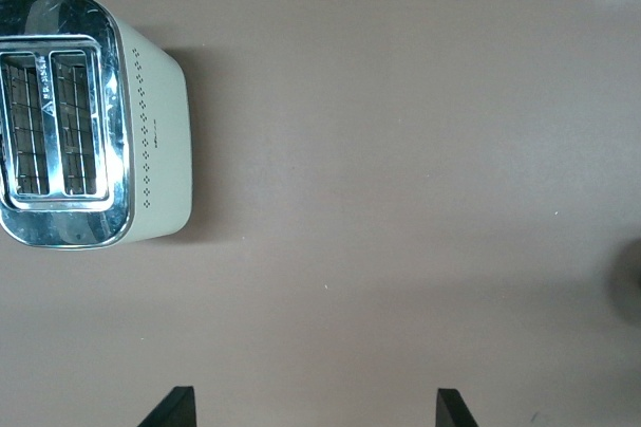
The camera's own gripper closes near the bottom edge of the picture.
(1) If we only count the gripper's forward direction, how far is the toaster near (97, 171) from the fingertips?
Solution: around 0.27 m
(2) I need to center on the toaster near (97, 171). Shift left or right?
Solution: left
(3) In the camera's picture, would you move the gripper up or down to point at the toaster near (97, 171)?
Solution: up
